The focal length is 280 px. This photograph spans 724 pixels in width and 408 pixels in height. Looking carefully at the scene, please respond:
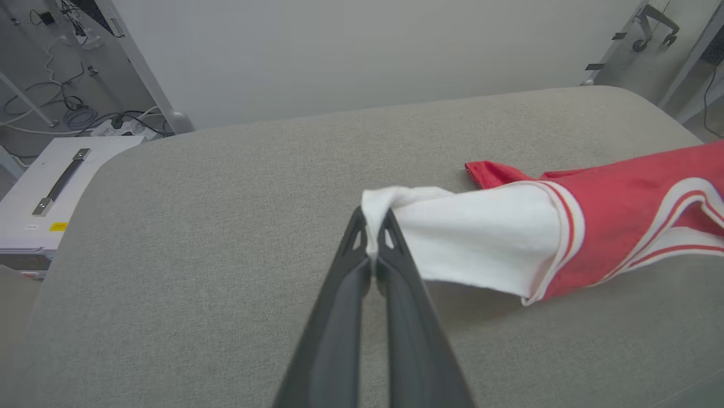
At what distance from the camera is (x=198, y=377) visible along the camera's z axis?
243mm

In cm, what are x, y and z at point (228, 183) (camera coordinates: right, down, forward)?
(-17.8, -1.5, 36.9)

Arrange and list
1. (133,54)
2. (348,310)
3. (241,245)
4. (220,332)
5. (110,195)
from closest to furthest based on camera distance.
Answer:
(348,310) < (220,332) < (241,245) < (110,195) < (133,54)

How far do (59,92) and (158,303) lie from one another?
1.448m

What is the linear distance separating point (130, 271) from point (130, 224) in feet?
0.224

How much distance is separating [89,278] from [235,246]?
0.548 ft

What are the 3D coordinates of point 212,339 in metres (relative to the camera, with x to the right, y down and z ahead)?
(-0.142, 0.138, 0.260)

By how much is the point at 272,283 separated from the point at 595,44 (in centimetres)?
99.4

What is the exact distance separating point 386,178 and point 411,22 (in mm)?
414

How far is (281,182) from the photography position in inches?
14.54

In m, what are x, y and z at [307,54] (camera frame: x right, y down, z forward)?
(-0.115, -0.308, 0.600)

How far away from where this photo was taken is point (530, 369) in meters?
0.259

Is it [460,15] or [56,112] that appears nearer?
[460,15]

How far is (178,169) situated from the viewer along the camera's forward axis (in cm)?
38.8

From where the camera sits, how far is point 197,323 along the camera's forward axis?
267mm

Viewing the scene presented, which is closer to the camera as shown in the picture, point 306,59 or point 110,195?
point 110,195

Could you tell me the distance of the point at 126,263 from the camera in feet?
1.000

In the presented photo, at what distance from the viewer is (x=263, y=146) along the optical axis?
41.6 cm

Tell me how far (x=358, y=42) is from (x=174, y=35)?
0.366m

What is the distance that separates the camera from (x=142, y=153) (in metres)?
0.417

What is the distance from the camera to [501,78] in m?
0.755

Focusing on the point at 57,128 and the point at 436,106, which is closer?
the point at 436,106

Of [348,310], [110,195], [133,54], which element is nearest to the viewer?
[348,310]
